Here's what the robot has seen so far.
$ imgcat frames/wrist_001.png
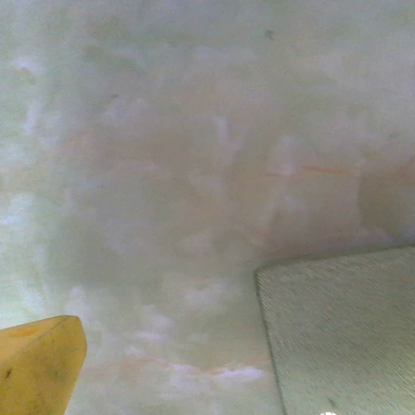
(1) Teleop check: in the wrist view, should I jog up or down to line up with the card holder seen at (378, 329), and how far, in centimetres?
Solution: Down by 1.0 centimetres.
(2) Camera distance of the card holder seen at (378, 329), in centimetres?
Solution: About 10.3 centimetres.
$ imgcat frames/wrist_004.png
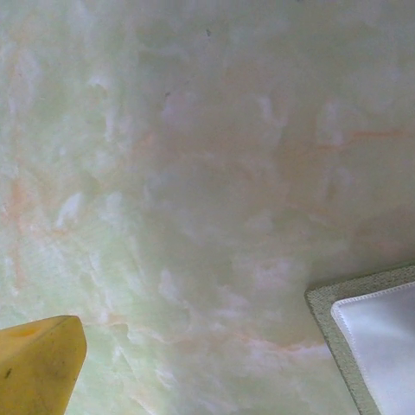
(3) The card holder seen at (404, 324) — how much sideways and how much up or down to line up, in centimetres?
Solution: Right by 4.4 centimetres / down by 0.6 centimetres.
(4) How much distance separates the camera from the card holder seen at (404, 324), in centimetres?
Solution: About 9.9 centimetres.
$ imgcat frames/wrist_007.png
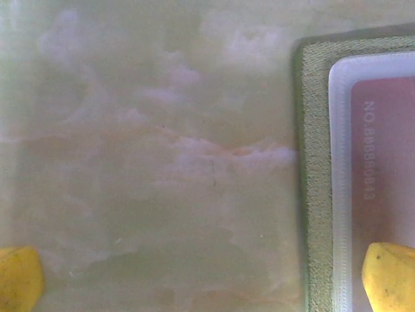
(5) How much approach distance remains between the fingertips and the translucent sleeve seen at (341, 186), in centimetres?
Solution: About 0.9 centimetres.
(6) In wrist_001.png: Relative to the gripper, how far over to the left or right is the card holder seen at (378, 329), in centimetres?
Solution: Right by 3.9 centimetres.
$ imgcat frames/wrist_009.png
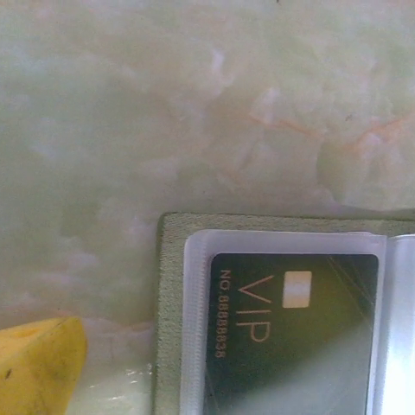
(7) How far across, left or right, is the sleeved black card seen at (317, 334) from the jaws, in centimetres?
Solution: Right by 2.1 centimetres.
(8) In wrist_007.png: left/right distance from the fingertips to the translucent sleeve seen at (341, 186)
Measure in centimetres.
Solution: Right by 4.2 centimetres.
